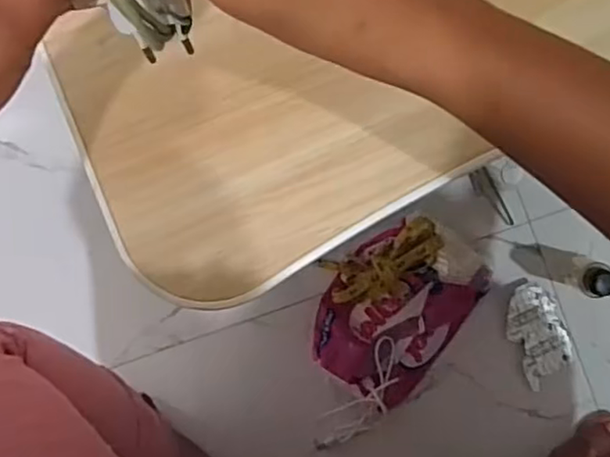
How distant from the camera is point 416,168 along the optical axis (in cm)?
38.1

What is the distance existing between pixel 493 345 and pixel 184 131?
37.2 cm

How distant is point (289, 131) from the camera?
0.392 meters

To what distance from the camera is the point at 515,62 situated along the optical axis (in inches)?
9.26

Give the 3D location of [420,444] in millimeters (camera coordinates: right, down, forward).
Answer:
(116, 217, 628)

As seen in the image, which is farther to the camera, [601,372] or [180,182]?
[601,372]

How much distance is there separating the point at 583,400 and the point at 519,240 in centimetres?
16.8

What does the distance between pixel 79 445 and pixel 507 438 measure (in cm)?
41.8

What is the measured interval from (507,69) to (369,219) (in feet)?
0.532

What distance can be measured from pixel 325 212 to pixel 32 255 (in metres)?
0.585

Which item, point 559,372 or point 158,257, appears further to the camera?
point 559,372

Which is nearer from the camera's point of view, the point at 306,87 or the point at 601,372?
the point at 306,87

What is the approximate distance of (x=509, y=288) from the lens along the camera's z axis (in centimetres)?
59.2

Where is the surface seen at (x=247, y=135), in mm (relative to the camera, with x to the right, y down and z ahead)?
(-36, -59, 397)

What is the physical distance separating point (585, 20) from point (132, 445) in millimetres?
387

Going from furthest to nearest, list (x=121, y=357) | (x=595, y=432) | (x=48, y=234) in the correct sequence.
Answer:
1. (x=48, y=234)
2. (x=121, y=357)
3. (x=595, y=432)

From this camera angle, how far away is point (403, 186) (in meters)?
0.383

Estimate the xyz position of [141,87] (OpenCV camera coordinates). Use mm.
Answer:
(-103, -90, 406)

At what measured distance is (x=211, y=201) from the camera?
404mm

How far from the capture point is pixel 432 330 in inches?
24.34

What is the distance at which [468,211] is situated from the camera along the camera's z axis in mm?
610

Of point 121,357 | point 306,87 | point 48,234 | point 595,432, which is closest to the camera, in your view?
point 306,87

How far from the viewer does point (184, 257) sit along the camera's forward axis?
16.09 inches
